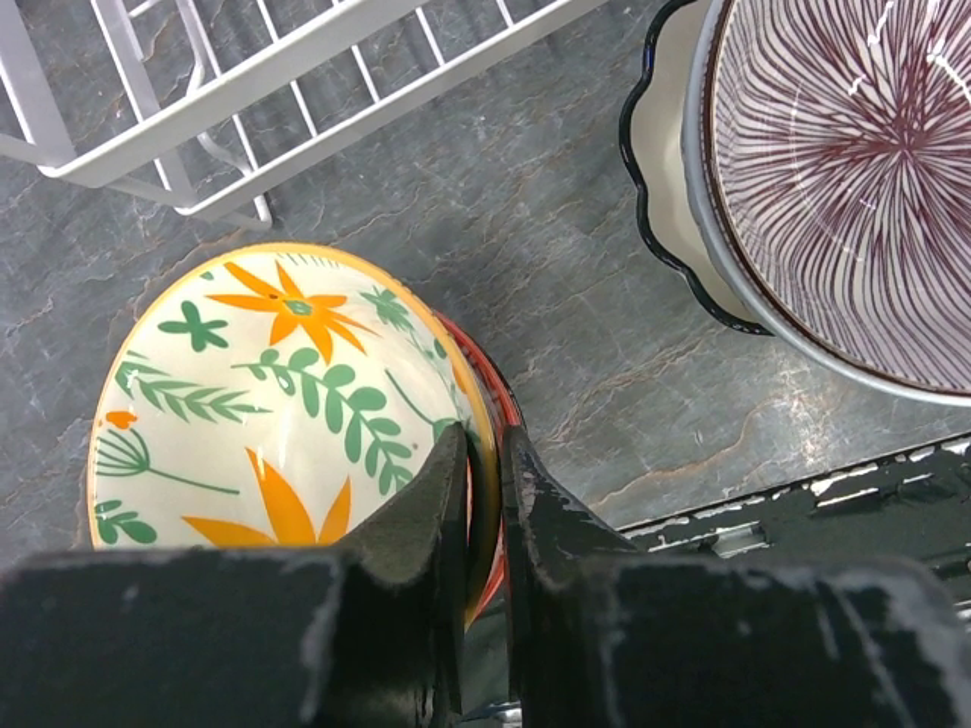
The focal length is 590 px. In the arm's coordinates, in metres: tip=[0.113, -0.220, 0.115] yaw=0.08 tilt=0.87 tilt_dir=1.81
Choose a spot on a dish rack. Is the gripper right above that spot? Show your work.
Dish rack: pixel (217, 94)
Going straight down, the gripper lands at: (533, 402)
Gap right in the image ≈ -0.070 m
Gap up in the image ≈ 0.090 m
Image right, in the arm's axes = (cos(yaw), sin(yaw)) = (cos(0.08), sin(0.08)) = (0.997, 0.080)
Image up, in the arm's axes = (-sin(yaw), cos(yaw)) = (-0.080, 0.997)
Move = gap right × image right + gap up × image up = -0.070 × (0.997, 0.080) + 0.090 × (-0.080, 0.997) = (-0.077, 0.084) m
Target = tip + move = (0.113, -0.220) + (-0.077, 0.084) = (0.036, -0.136) m
Length of the move = √((-0.077)² + 0.084²) = 0.114 m
Lined up (within 0.02 m)? 0.114 ≥ 0.02, so no
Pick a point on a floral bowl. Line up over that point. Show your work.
Floral bowl: pixel (281, 393)
Going straight down, the gripper lands at: (533, 402)
Gap right in the image ≈ -0.070 m
Gap up in the image ≈ 0.010 m
Image right, in the arm's axes = (cos(yaw), sin(yaw)) = (cos(0.08), sin(0.08)) = (0.997, 0.080)
Image up, in the arm's axes = (-sin(yaw), cos(yaw)) = (-0.080, 0.997)
Move = gap right × image right + gap up × image up = -0.070 × (0.997, 0.080) + 0.010 × (-0.080, 0.997) = (-0.071, 0.004) m
Target = tip + move = (0.113, -0.220) + (-0.071, 0.004) = (0.042, -0.216) m
Length of the move = √((-0.071)² + 0.004²) = 0.071 m
Already lined up (within 0.02 m)? 0.071 ≥ 0.02, so no
